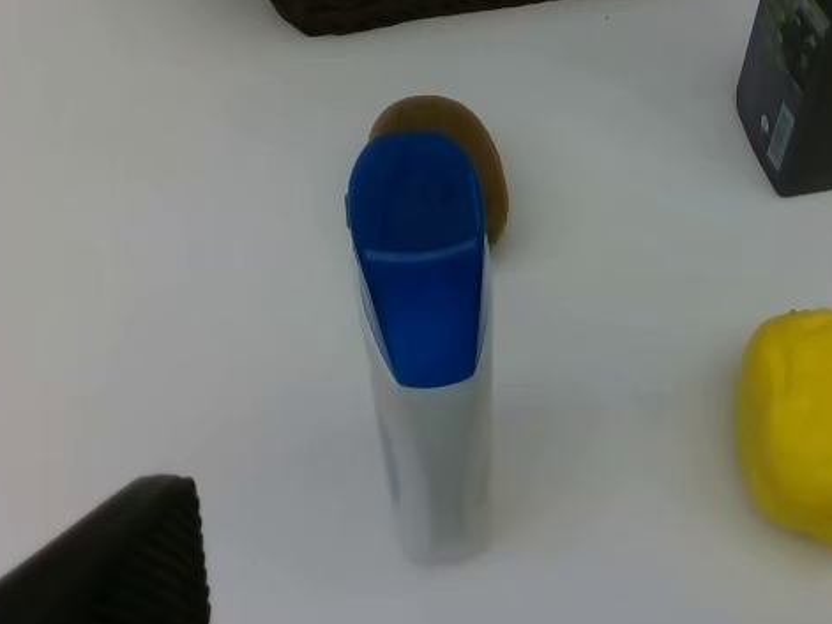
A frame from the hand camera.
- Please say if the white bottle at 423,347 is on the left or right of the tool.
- Left
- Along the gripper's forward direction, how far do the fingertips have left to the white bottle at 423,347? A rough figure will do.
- 0.13 metres
